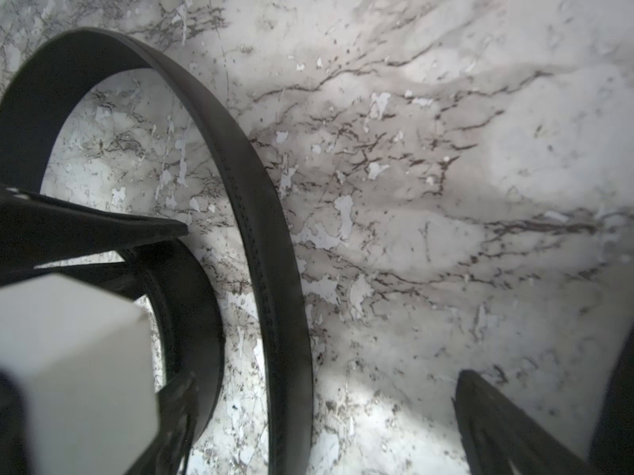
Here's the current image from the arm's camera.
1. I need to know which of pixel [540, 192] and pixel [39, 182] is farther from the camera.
pixel [39, 182]
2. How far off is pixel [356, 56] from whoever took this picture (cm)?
around 11.6cm
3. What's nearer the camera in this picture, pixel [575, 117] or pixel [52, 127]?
pixel [575, 117]
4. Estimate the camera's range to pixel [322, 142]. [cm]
around 12.3cm
